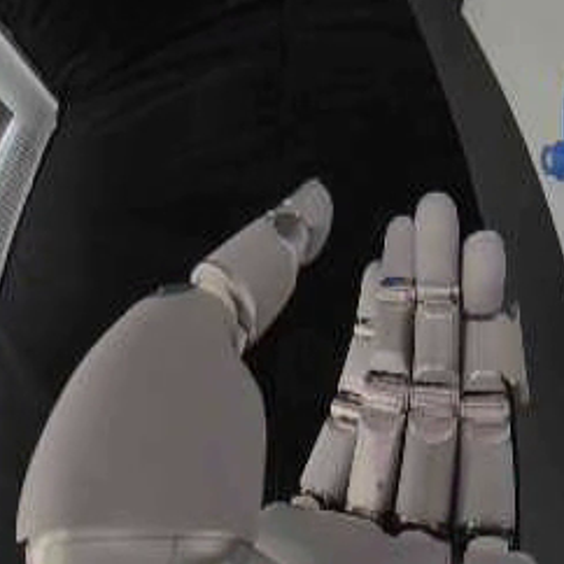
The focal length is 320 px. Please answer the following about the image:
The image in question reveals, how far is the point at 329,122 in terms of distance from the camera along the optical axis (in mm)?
901

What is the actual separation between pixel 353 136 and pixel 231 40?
0.755 m

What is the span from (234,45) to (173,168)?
56.5 cm

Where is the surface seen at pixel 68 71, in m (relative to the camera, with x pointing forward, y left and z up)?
(1.402, 1.174, 0.973)

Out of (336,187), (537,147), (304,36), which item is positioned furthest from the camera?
(304,36)

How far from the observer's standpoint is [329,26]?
110.0 cm

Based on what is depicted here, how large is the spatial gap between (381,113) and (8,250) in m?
1.644

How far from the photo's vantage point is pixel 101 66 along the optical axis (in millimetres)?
1447

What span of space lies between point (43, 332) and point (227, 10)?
4.614ft

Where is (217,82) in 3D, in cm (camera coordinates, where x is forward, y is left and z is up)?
(113.1, 24.5, 62.2)

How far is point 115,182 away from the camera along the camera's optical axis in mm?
1084

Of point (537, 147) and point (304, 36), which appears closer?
point (537, 147)

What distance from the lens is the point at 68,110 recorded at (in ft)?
4.926

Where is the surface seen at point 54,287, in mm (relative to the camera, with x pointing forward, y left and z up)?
(982, 833, 2)

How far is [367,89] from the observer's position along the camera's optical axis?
918 mm

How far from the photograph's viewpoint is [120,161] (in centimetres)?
112.5

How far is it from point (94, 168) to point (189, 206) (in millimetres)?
601

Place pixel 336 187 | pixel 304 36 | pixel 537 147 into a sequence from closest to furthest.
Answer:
pixel 537 147, pixel 336 187, pixel 304 36

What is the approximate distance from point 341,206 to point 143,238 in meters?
0.600

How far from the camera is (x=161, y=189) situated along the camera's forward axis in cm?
98.7

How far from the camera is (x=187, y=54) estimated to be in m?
1.292

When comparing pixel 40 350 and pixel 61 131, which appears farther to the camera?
pixel 61 131

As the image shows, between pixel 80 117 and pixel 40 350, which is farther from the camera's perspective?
pixel 80 117
